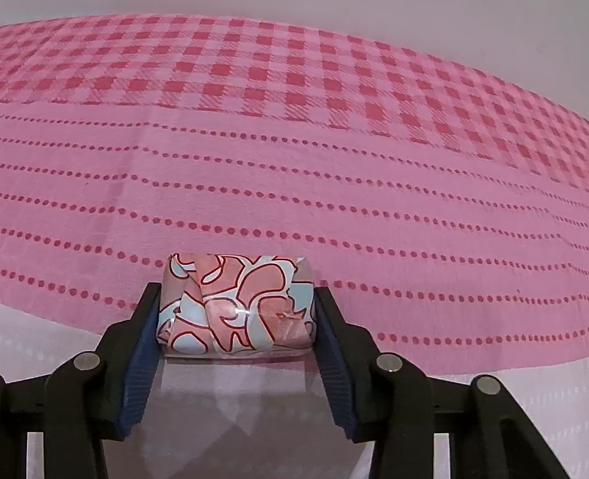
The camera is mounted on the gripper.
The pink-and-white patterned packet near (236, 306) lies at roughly 10.3 cm from the camera.
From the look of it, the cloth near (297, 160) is 17.4 cm from the camera.
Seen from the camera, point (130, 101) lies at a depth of 18.3 cm.
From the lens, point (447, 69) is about 26.7 cm away.
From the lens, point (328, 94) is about 21.1 cm away.
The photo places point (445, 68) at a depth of 26.8 cm.
